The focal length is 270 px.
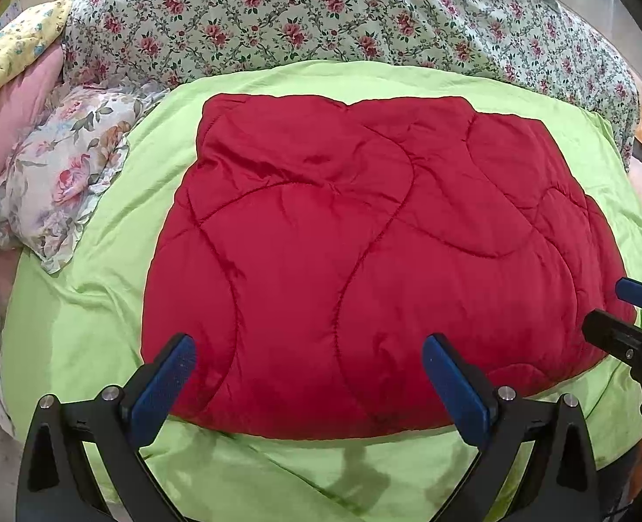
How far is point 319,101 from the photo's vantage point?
0.760 feet

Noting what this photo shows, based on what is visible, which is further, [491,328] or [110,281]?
[110,281]

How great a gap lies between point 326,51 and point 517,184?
0.430 meters

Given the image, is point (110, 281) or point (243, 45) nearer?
point (110, 281)

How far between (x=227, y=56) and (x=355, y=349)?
0.538 metres

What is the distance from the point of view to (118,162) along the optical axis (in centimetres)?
35.2

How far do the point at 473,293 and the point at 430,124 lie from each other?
164 mm

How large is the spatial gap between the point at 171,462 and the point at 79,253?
0.319 m

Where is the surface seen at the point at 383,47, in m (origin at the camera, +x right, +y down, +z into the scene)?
(0.129, -0.416, 0.397)

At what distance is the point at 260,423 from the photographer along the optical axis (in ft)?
0.483

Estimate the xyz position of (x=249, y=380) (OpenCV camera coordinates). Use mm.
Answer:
(-41, 70, 142)

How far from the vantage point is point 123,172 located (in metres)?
0.345

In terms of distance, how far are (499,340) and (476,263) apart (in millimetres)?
52

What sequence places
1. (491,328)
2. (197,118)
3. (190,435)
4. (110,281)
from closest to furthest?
(491,328), (190,435), (110,281), (197,118)

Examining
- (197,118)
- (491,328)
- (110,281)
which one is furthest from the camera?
(197,118)

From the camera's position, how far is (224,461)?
6.41 inches

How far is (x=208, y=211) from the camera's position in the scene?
187mm

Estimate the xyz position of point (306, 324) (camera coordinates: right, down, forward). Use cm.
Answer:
(-0.8, 3.5, 14.7)

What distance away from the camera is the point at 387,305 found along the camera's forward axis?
5.78 inches

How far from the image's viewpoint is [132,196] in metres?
0.318

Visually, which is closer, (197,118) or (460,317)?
(460,317)

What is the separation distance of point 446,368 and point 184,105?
1.721 ft

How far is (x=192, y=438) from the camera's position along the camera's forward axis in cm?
16.8
